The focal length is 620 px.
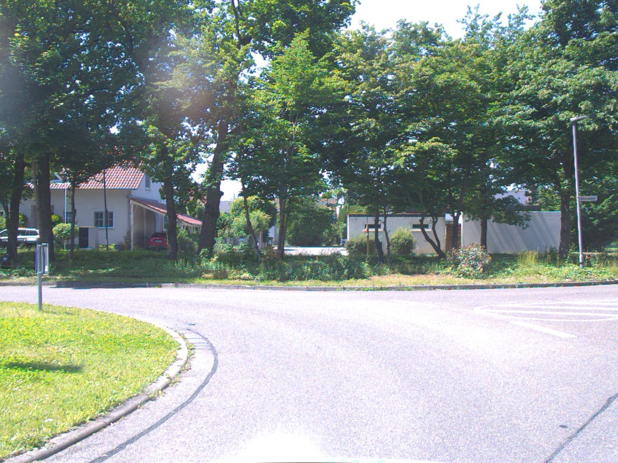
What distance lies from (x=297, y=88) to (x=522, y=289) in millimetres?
9209

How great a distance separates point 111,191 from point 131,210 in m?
1.85

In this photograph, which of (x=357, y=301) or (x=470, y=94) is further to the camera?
(x=470, y=94)

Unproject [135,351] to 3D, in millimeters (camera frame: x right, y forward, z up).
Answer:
(-2033, 7288, -1335)

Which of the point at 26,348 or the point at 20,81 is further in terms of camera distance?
the point at 20,81

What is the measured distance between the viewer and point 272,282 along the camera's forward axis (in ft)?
59.4

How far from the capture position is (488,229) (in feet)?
123

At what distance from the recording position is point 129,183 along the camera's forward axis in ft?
140

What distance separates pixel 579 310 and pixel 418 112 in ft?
40.3

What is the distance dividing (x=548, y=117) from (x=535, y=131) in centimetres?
398

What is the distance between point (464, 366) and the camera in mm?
7049

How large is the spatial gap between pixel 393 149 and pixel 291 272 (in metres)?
5.42

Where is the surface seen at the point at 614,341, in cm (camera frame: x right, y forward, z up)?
(427, 877, -147)

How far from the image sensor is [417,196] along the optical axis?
2613cm

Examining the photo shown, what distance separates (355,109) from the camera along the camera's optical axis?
2444 cm

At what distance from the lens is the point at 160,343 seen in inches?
303

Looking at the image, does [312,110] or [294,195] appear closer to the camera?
[294,195]

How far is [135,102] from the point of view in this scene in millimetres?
23163

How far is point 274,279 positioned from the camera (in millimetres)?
18805

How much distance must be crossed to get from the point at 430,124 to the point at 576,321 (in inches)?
549

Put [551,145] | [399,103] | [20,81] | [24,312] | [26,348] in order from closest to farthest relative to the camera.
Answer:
[26,348]
[24,312]
[20,81]
[399,103]
[551,145]

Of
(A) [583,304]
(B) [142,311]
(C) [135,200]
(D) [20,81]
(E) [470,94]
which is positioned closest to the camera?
(B) [142,311]

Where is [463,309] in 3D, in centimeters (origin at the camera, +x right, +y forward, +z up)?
(304, 1233, -146)
